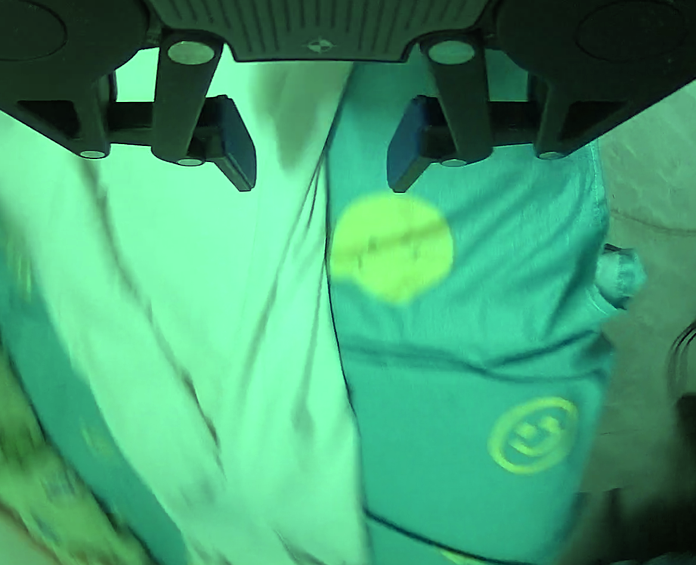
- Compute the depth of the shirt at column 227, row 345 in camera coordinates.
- 0.291 m
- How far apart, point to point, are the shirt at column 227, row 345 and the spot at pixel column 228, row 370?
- 0.023 m
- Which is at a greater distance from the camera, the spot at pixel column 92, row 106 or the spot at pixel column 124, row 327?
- the spot at pixel column 124, row 327
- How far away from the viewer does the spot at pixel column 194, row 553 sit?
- 0.518 m
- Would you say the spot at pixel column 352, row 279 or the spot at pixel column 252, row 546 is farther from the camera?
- the spot at pixel column 252, row 546
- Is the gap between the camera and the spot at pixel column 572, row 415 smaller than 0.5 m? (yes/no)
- yes
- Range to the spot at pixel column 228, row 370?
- 0.302 m
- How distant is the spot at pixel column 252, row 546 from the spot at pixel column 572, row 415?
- 0.346 m
